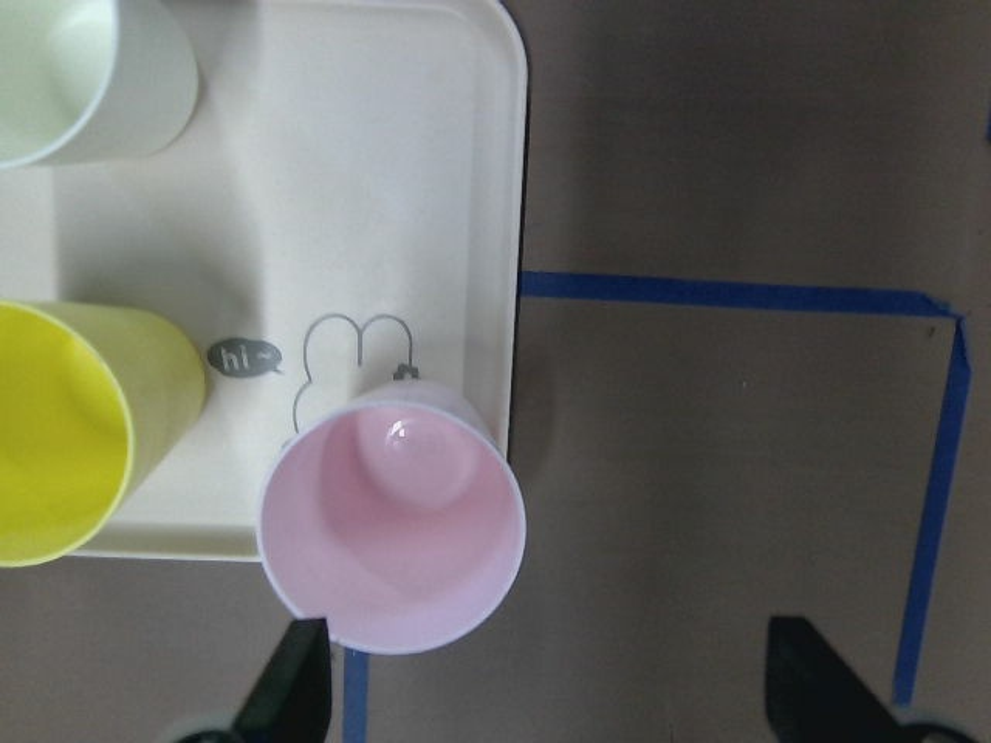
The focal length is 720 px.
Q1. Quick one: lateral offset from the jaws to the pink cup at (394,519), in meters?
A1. left 0.055

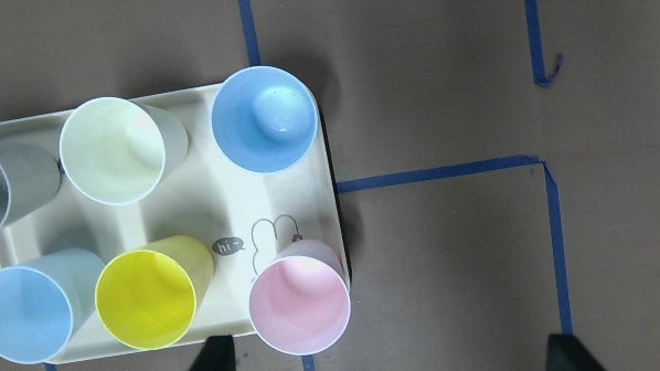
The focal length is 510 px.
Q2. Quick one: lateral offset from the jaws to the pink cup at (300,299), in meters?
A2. left 0.063

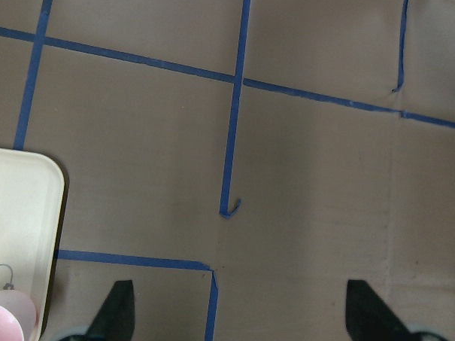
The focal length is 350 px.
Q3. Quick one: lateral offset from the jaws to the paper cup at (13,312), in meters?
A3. left 0.192

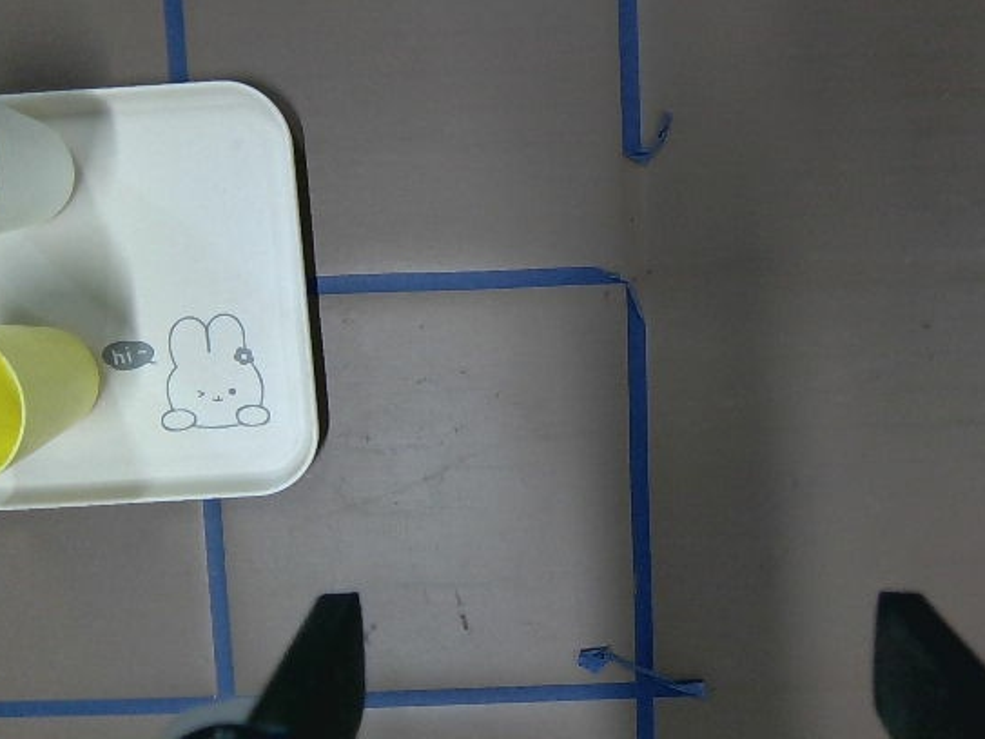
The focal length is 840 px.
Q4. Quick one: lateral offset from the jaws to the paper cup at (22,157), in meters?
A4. left 0.271

